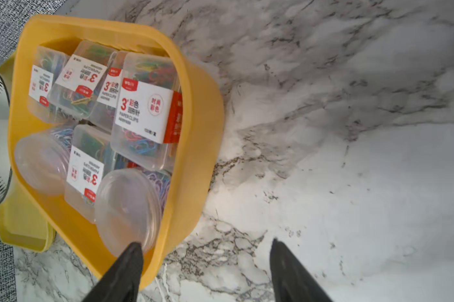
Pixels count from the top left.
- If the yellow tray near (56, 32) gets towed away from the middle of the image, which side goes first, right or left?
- Left
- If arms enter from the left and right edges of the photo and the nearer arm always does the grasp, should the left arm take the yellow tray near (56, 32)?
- Yes
